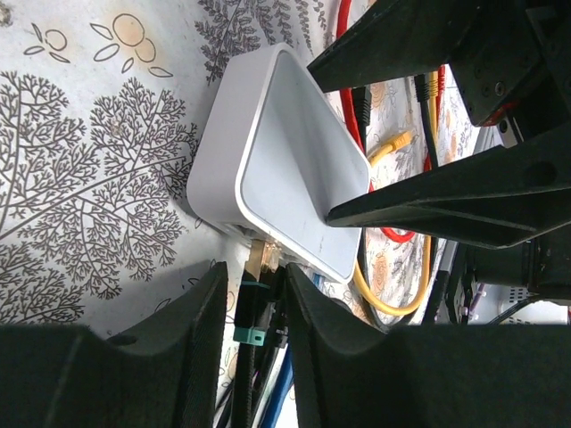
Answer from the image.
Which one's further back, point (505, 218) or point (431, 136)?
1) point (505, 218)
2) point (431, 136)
2) point (431, 136)
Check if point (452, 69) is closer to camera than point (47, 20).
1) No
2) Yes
1) No
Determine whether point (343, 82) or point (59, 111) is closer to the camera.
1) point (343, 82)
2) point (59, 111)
2) point (59, 111)
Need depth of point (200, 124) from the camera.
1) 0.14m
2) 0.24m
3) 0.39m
1) 0.14m
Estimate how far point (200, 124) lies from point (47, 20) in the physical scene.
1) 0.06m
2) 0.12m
1) 0.06m
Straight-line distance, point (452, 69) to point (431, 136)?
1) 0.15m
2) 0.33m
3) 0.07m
1) 0.15m
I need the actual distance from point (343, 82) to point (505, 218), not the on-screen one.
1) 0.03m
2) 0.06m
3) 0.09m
3) 0.09m
